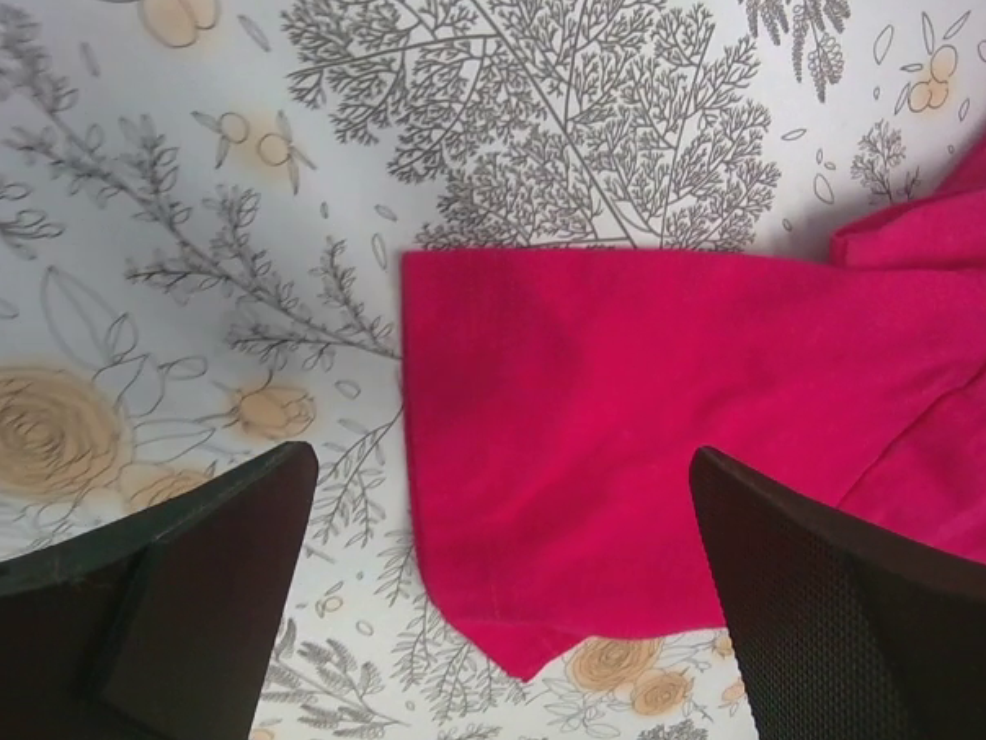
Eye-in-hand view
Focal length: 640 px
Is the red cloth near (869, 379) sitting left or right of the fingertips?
Measured against the claw, the red cloth near (869, 379) lies right.
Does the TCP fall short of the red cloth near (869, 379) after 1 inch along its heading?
Yes.
